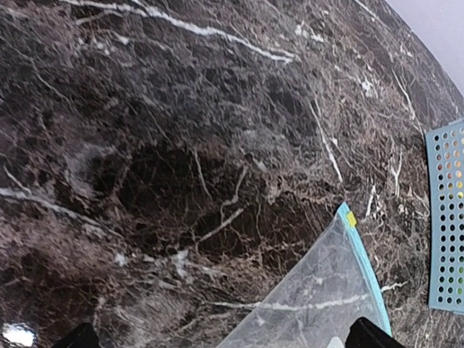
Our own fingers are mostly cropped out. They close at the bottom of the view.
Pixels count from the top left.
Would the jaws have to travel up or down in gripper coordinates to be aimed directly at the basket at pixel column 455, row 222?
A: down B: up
A

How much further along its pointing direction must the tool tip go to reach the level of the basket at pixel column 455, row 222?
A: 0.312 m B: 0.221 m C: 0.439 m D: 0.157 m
B

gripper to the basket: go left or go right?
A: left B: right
B

